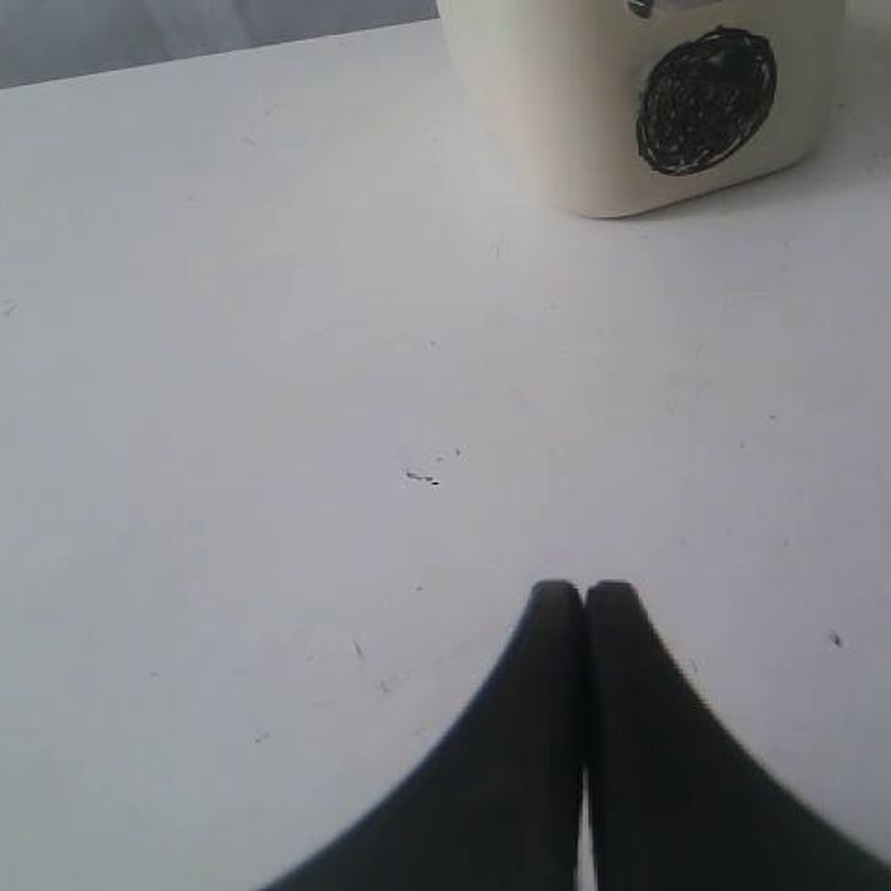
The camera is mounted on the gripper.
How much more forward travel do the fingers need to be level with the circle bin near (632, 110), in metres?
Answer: 0.290
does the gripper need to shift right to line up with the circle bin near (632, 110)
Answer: Yes.
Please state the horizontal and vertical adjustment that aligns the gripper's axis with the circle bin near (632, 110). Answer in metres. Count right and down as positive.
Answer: 0.023, -0.053
